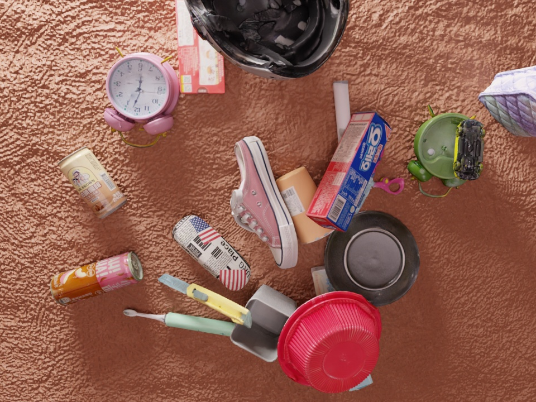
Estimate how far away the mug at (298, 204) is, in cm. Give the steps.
Endpoints: (291, 171), (318, 240)
Actual span: about 13.2 cm
Span in the image = sqrt((318 - 291)^2 + (240 - 171)^2) = 74 px
Focal length: about 510 px
Depth = focal length * actual span / span in the image = 510 * 13.2 / 74 = 91.0 cm
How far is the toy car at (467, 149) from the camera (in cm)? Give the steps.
Endpoints: (471, 118), (466, 180)
Actual span: about 10.6 cm
Span in the image = sqrt((471 - 466)^2 + (180 - 118)^2) = 62 px
Depth = focal length * actual span / span in the image = 510 * 10.6 / 62 = 87.2 cm
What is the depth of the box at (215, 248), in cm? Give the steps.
Endpoints: (179, 221), (247, 283)
Actual span: about 16.2 cm
Span in the image = sqrt((247 - 179)^2 + (283 - 221)^2) = 92 px
Depth = focal length * actual span / span in the image = 510 * 16.2 / 92 = 89.8 cm
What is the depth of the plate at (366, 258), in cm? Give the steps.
Endpoints: (324, 258), (419, 258)
Actual span: about 17.5 cm
Span in the image = 419 - 324 = 95 px
Depth = focal length * actual span / span in the image = 510 * 17.5 / 95 = 93.9 cm
